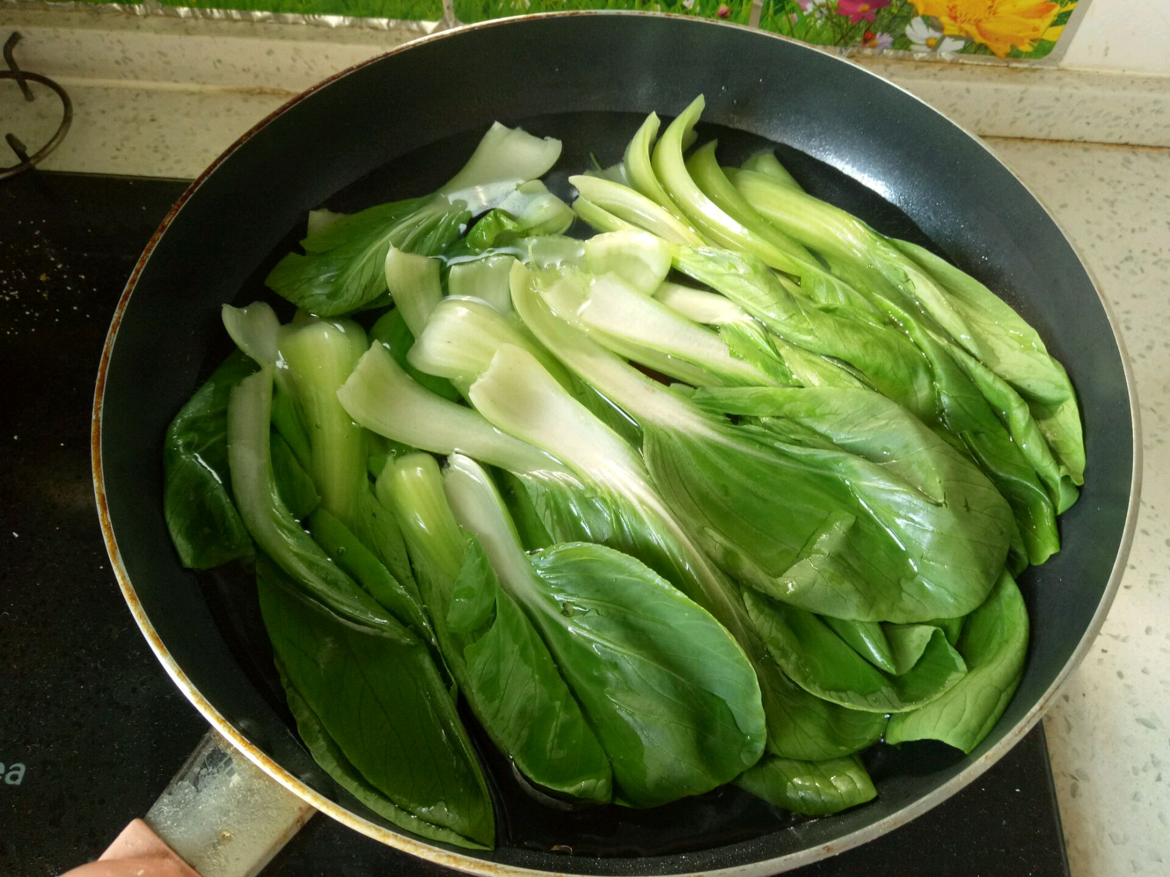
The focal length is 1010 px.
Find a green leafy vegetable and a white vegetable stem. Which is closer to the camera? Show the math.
Green leafy vegetable: pixel (815, 510), depth ≈ 25.9 cm
White vegetable stem: pixel (428, 416), depth ≈ 29.0 cm
Compare the depths: 25.9 < 29.0
Closer to the camera: green leafy vegetable
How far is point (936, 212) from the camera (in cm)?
33.7
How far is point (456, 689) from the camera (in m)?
0.263
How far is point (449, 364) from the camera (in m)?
0.290
